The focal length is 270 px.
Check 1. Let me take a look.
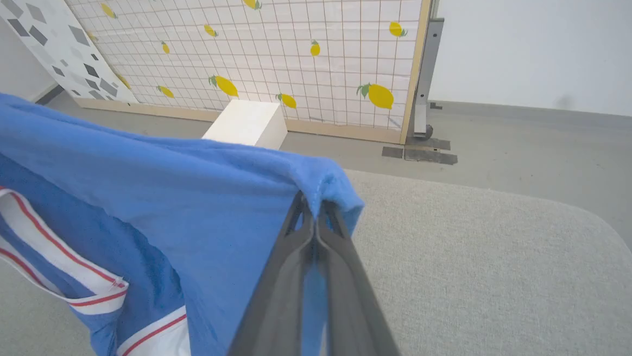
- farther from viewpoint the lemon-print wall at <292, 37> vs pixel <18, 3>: Pixel <18, 3>.
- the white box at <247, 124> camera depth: 38.5 in.
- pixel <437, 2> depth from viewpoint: 29.0 in.
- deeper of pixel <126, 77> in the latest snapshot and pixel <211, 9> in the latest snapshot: Pixel <126, 77> in the latest snapshot.
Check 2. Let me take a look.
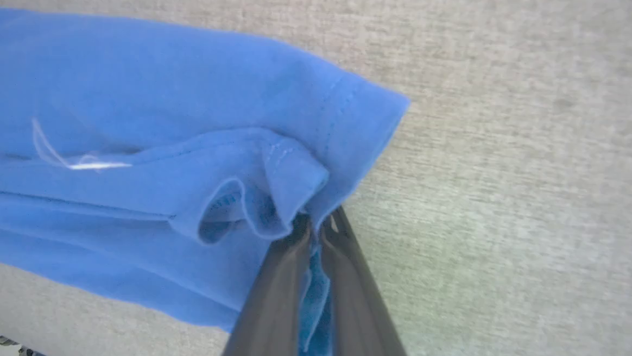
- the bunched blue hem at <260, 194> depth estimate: 3.6 in.
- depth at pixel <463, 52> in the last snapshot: 3.4 in.
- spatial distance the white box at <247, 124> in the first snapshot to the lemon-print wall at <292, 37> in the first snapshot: 13.4 in.
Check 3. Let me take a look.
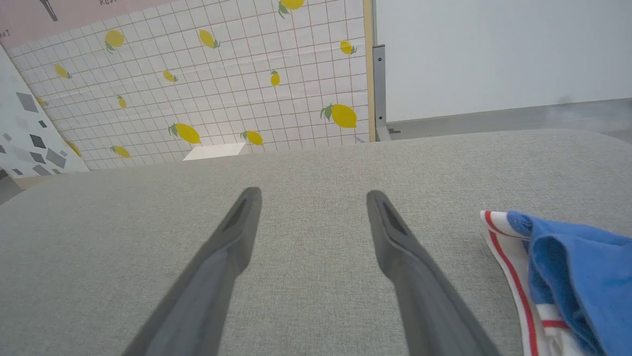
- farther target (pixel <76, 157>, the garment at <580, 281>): Pixel <76, 157>.
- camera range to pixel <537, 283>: 7.0 in.
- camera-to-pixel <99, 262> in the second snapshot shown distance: 4.4 in.
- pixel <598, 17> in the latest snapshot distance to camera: 32.3 in.
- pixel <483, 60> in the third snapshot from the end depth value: 34.2 in.
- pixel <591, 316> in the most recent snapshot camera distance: 5.6 in.
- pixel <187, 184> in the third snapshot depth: 15.5 in.
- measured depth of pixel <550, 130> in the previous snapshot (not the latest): 3.4 in.
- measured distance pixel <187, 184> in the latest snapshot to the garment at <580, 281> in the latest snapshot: 16.6 in.
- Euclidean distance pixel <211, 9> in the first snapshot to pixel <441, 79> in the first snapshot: 31.8 in.
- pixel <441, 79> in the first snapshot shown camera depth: 37.6 in.
